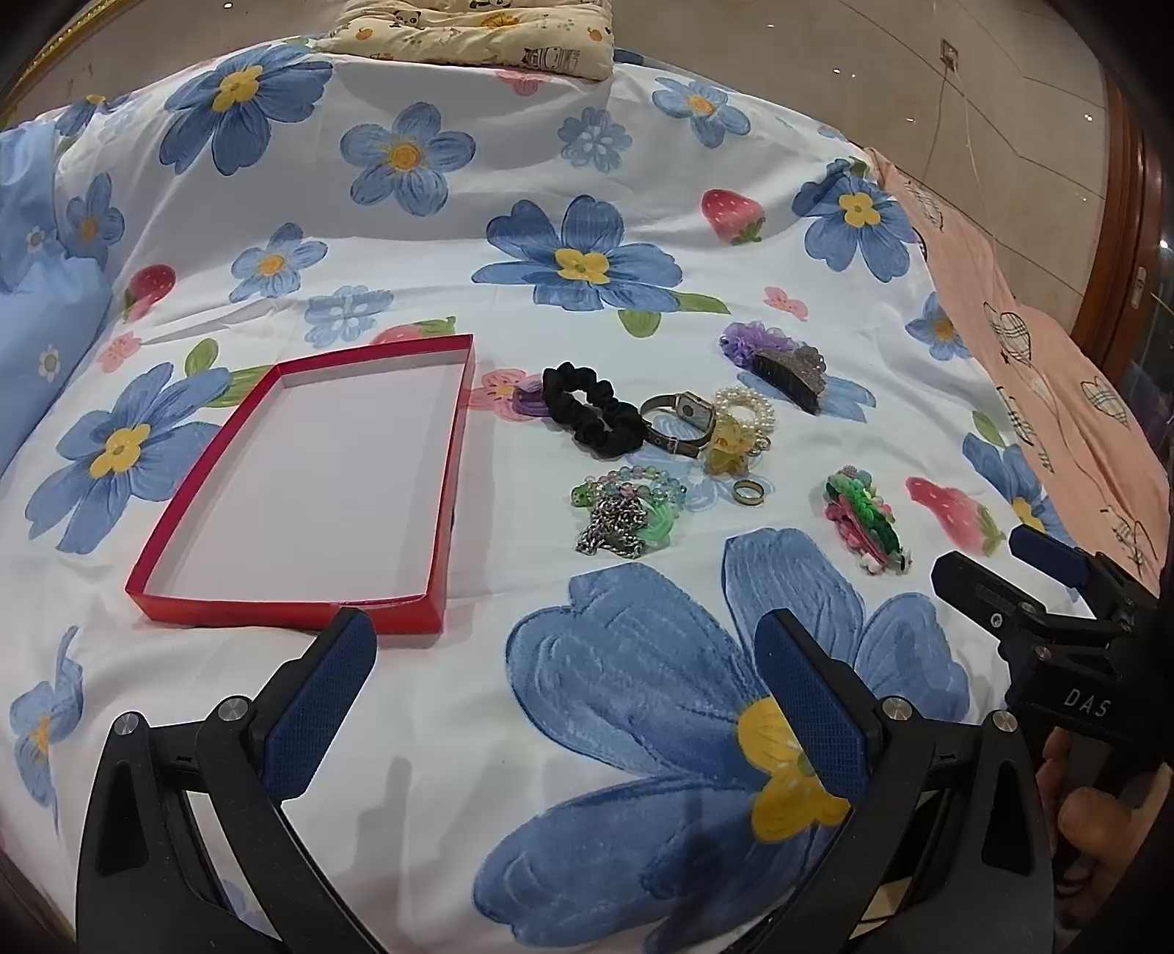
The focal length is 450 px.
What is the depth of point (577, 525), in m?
0.265
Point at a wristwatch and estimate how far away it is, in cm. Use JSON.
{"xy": [687, 405], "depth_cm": 35.3}
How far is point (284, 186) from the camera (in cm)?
42.1
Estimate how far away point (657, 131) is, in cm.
53.1
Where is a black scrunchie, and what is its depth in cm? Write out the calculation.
Position in the image: (617, 435)
Endpoints: (545, 369), (636, 449)
Apparent span = sqrt((636 - 545)^2 + (449 - 369)^2) = 121 px
Real span: about 8.9 cm
Distance = focal length * real span / apparent span = 450 * 8.9 / 121 = 33.1 cm
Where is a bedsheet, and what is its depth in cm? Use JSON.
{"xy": [585, 766], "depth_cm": 15.0}
